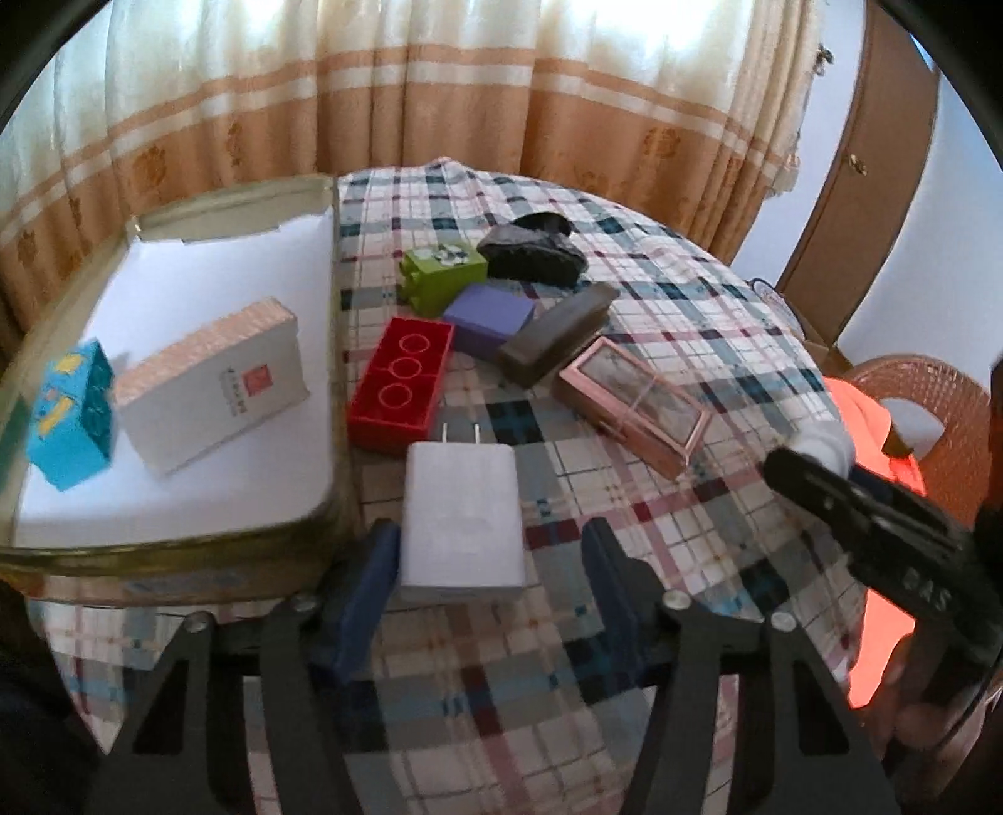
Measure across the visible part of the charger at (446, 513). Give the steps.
Real span ~ 3.6 cm
Endpoints: (403, 515), (520, 511)
Span in the image = sqrt((520 - 403)**2 + (515 - 511)**2) = 117 px
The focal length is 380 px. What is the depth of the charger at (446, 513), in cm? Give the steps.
Depth = focal length * real span / span in the image = 380 * 3.6 / 117 = 11.7 cm
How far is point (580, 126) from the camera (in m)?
0.523
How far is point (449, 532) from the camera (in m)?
0.108
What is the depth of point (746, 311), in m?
0.261
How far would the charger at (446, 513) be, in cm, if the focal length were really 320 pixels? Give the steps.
Depth = focal length * real span / span in the image = 320 * 3.6 / 117 = 9.8 cm
